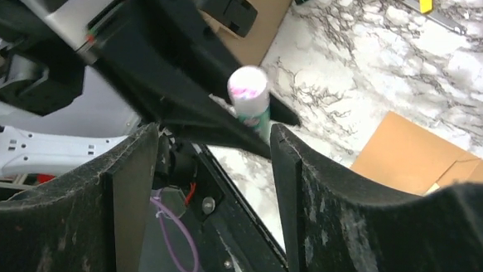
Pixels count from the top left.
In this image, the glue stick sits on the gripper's right.
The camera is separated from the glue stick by 16.7 cm.
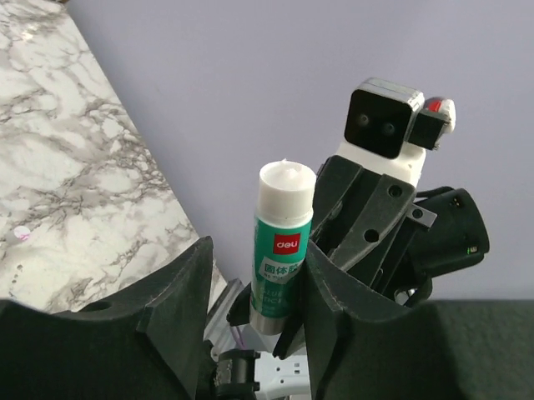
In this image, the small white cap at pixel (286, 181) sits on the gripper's right.
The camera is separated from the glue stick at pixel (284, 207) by 10.1 cm.
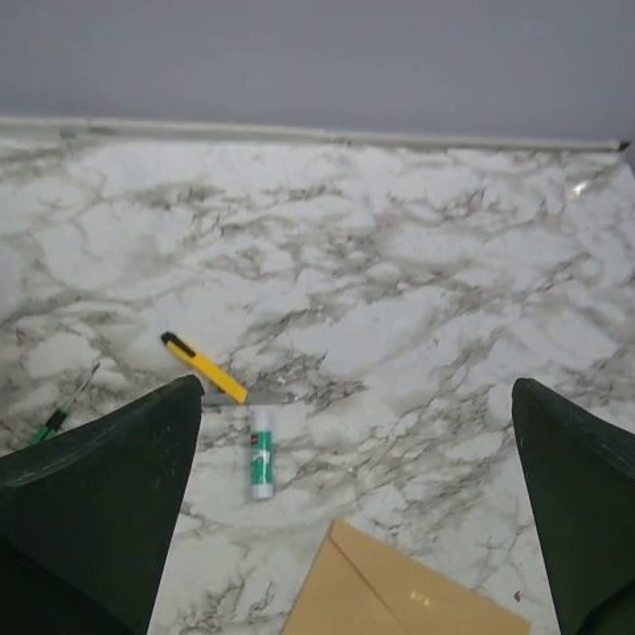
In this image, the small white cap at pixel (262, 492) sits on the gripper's left.
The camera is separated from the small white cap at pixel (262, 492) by 46.2 cm.
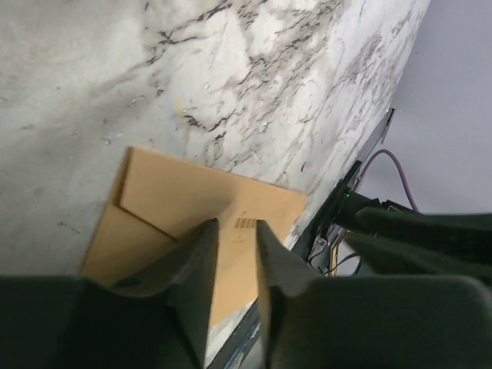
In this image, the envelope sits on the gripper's left.
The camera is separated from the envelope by 11.0 cm.
